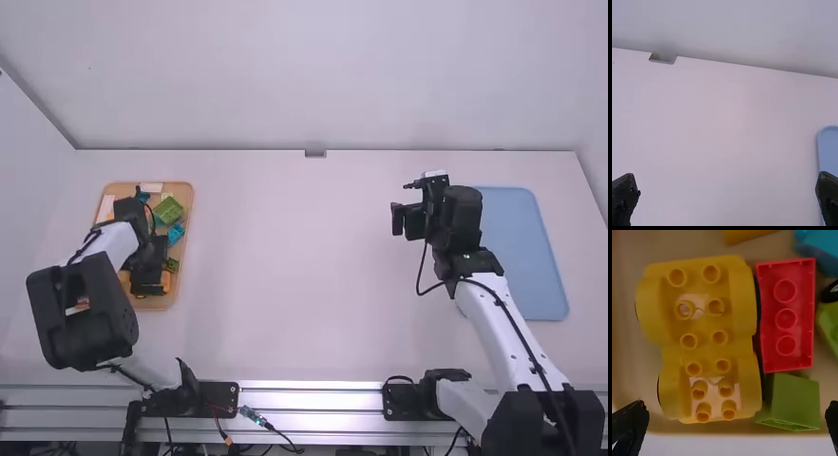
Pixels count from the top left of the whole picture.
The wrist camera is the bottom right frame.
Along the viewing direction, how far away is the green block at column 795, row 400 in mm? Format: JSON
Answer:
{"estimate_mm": 113}
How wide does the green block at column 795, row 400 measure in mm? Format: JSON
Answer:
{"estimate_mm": 33}
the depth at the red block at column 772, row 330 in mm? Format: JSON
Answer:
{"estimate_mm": 110}
